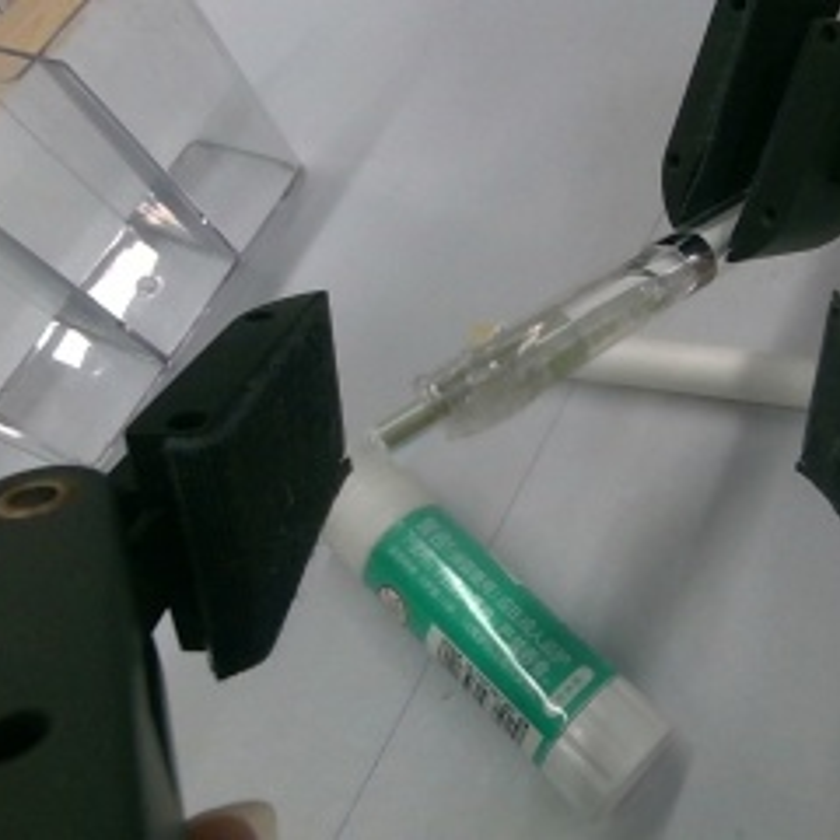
What's the actual width across the green label? 22 mm
What's your best estimate of how long the green label is? 55 mm
Say the depth of the green-and-white glue stick. 145 mm
